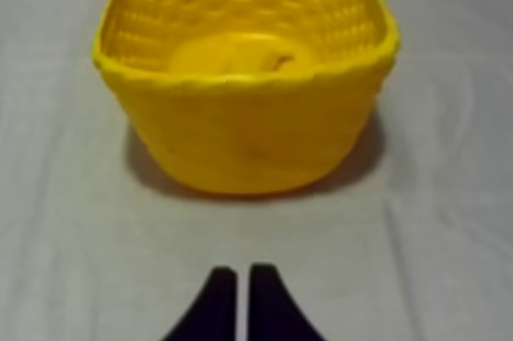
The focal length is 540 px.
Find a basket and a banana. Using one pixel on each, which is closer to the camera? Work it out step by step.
Basket: at (253, 131), depth ~ 29.0 cm
Banana: at (233, 57), depth ~ 45.1 cm
Compare the depths: 29.0 < 45.1
Answer: basket
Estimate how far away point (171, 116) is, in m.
0.28
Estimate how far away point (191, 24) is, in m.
0.45
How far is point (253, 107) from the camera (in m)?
0.28
